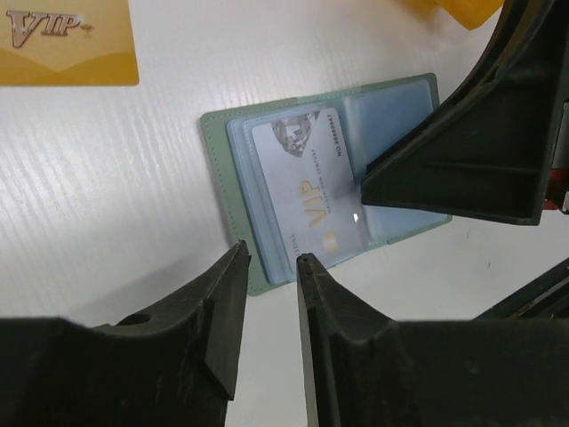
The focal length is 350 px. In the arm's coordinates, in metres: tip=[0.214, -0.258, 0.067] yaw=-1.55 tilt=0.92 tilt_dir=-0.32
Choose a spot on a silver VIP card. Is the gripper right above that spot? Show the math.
Silver VIP card: at (300, 149)
Where the gripper would land: (243, 250)
Gap right in the image ≈ 0.038 m
Gap up in the image ≈ 0.058 m
Image right, in the arm's axes = (cos(yaw), sin(yaw)) = (cos(-1.55), sin(-1.55)) = (0.021, -1.000)
Image up, in the arm's axes = (-sin(yaw), cos(yaw)) = (1.000, 0.021)
Move = gap right * image right + gap up * image up = 0.038 * (0.021, -1.000) + 0.058 * (1.000, 0.021) = (0.059, -0.037) m
Goal = tip + move = (0.214, -0.258) + (0.059, -0.037) = (0.273, -0.295) m
Length of the move = sqrt(0.059^2 + (-0.037)^2) = 0.070 m
Lined up (within 0.02 m)? 0.070 >= 0.02, so no
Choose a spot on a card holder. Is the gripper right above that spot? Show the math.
Card holder: at (276, 141)
Where the gripper would land: (243, 250)
Gap right in the image ≈ 0.022 m
Gap up in the image ≈ 0.062 m
Image right, in the arm's axes = (cos(yaw), sin(yaw)) = (cos(-1.55), sin(-1.55)) = (0.021, -1.000)
Image up, in the arm's axes = (-sin(yaw), cos(yaw)) = (1.000, 0.021)
Move = gap right * image right + gap up * image up = 0.022 * (0.021, -1.000) + 0.062 * (1.000, 0.021) = (0.062, -0.021) m
Goal = tip + move = (0.214, -0.258) + (0.062, -0.021) = (0.276, -0.279) m
Length of the move = sqrt(0.062^2 + (-0.021)^2) = 0.065 m
Lined up (within 0.02 m)? 0.065 >= 0.02, so no
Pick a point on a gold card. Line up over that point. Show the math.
Gold card: at (56, 42)
Where the gripper would land: (243, 250)
Gap right in the image ≈ -0.087 m
Gap up in the image ≈ 0.100 m
Image right, in the arm's axes = (cos(yaw), sin(yaw)) = (cos(-1.55), sin(-1.55)) = (0.021, -1.000)
Image up, in the arm's axes = (-sin(yaw), cos(yaw)) = (1.000, 0.021)
Move = gap right * image right + gap up * image up = -0.087 * (0.021, -1.000) + 0.100 * (1.000, 0.021) = (0.098, 0.089) m
Goal = tip + move = (0.214, -0.258) + (0.098, 0.089) = (0.312, -0.169) m
Length of the move = sqrt(0.098^2 + 0.089^2) = 0.132 m
Lined up already (within 0.02 m)? 0.132 >= 0.02, so no
